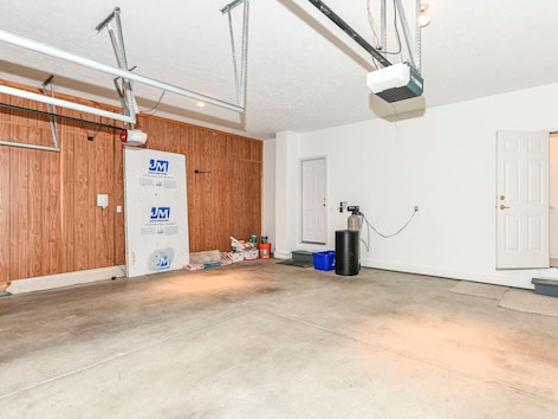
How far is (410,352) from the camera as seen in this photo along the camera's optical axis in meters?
2.57

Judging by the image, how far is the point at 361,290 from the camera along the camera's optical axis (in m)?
4.54

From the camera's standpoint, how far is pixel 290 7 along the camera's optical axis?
2.81 meters

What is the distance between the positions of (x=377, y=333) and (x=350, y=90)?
3.51 meters

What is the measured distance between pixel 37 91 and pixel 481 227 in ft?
23.9

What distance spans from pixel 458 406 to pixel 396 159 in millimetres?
4709

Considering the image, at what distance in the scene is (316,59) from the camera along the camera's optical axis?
3.77m

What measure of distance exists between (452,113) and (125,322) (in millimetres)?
5641

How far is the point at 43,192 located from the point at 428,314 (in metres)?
5.88

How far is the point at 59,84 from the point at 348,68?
4.31 meters

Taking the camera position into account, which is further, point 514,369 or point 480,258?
point 480,258

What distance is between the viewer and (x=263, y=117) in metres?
6.37

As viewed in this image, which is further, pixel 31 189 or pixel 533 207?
pixel 31 189

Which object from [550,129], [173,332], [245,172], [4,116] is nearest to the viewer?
[173,332]

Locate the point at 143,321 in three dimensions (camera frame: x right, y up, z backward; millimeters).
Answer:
(-1423, -1196, -3579)

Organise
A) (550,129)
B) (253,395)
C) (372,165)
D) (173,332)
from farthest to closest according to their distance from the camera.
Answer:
(372,165), (550,129), (173,332), (253,395)

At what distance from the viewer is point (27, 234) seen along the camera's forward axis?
521 centimetres

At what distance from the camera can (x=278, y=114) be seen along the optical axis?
240 inches

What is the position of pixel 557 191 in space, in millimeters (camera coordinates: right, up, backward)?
(5832, 385, -5944)

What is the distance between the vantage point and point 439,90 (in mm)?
4557

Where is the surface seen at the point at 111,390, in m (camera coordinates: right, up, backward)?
(-1.11, -1.21, -2.28)

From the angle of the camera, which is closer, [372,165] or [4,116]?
[4,116]

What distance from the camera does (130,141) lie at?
4951 mm
